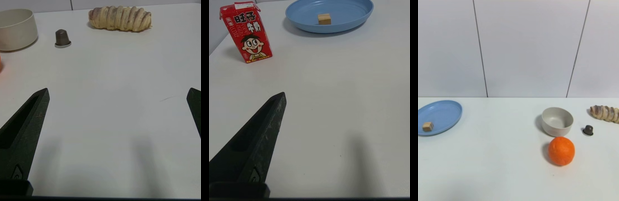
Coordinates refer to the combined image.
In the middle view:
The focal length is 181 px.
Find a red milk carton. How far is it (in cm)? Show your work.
Pixel: (246, 32)
Edge pixels: (230, 35), (263, 26)
Apparent size = √((263 − 230)² + (35 − 26)²) = 34 px
Real size ≈ 5.2 cm
Depth = focal length × real size / apparent size = 181 × 5.2 / 34 = 27.7 cm
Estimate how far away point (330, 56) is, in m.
0.317
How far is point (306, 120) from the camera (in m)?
0.221
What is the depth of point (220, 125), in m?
0.225
